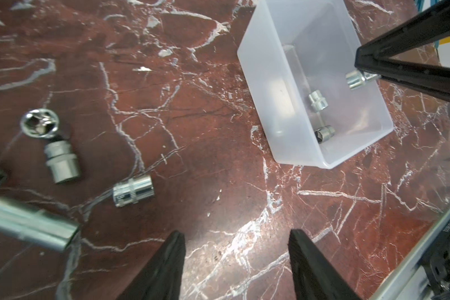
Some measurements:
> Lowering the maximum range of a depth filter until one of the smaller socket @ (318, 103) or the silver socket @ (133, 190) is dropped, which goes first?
the smaller socket
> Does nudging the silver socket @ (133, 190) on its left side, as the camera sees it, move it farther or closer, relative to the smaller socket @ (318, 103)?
closer
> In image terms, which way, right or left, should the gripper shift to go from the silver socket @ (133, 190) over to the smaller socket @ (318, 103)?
right
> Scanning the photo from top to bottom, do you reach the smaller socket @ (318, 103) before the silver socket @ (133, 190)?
yes
